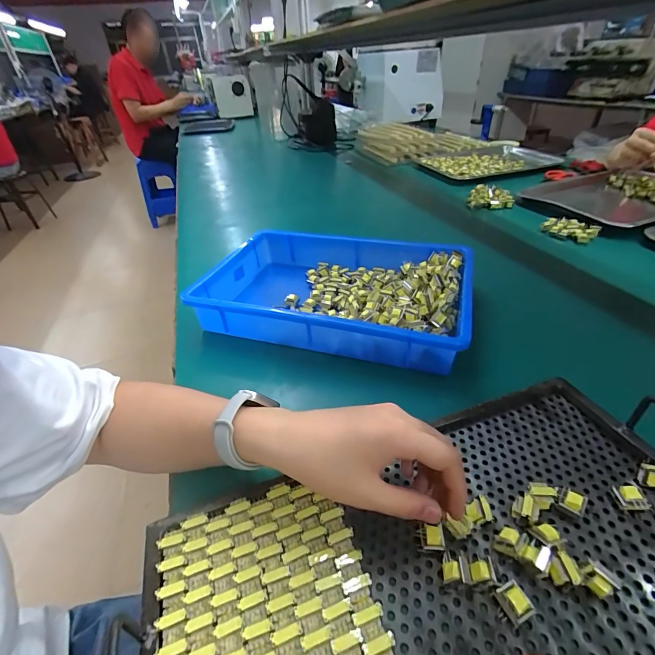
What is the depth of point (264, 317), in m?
0.49
